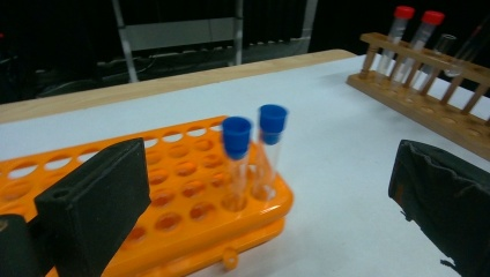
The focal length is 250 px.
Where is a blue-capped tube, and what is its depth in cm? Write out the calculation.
Location: (273, 115)
Edge pixels: (256, 151), (278, 153)
Size in the image = √((278 − 256)² + (153 − 151)²) = 22 px
True size ≈ 1.3 cm
Depth = focal length × true size ÷ size in the image = 250 × 1.3 ÷ 22 = 14.8 cm
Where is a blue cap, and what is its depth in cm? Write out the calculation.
Location: (237, 126)
Edge pixels: (236, 117), (236, 158)
Size in the image = 158 − 117 = 41 px
True size ≈ 2.2 cm
Depth = focal length × true size ÷ size in the image = 250 × 2.2 ÷ 41 = 13.4 cm
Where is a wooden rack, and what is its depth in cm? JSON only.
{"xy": [450, 120], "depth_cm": 34.0}
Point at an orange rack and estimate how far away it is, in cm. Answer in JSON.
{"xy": [187, 234], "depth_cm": 15.4}
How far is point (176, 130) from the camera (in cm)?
23.6
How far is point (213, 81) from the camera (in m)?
0.471
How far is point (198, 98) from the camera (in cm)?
37.8
